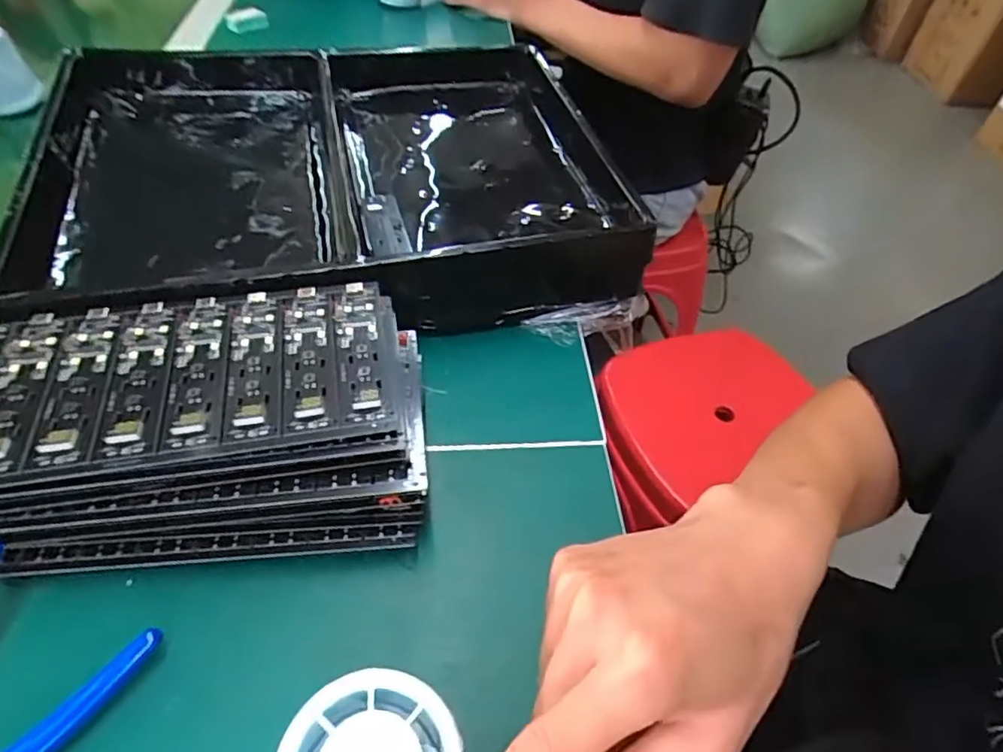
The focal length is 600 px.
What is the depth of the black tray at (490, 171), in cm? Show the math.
Endpoints: (353, 217), (652, 219)
Real span ≈ 22.8 cm
Span in the image = sqrt((652 - 353)^2 + (219 - 217)^2) = 299 px
Distance from the camera = focal length * real span / span in the image = 600 * 22.8 / 299 = 45.8 cm
